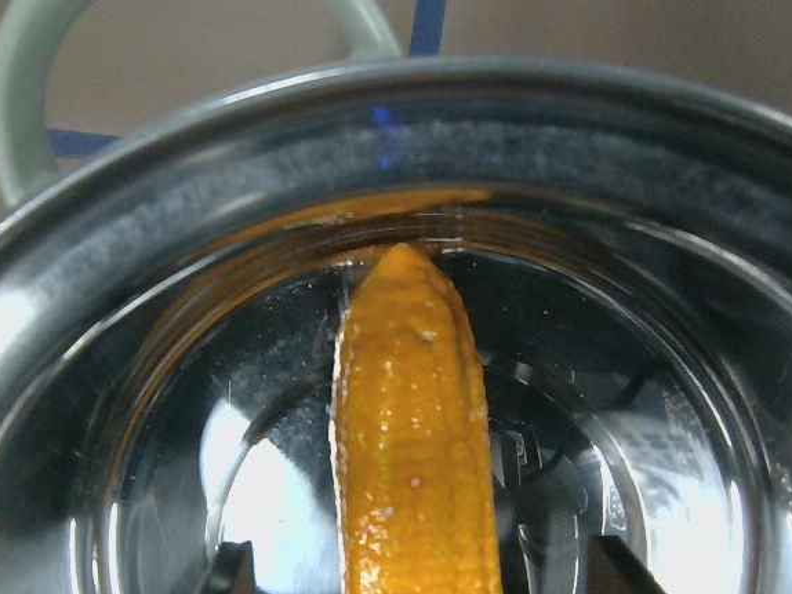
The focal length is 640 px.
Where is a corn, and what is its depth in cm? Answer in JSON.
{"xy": [409, 430], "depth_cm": 15.9}
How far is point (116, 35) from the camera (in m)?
0.22
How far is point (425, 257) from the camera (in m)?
0.17
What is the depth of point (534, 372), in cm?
19.9
